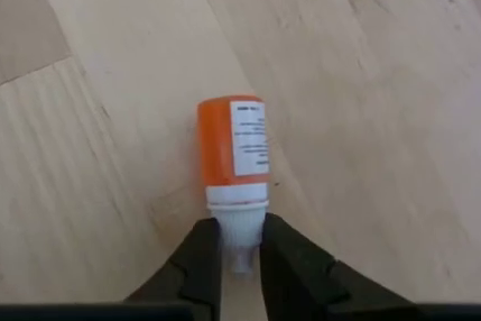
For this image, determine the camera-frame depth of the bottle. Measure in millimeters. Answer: 89 millimeters.
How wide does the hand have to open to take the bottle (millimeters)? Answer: Looks like 16 millimeters.
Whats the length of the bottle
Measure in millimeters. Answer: 47 millimeters.
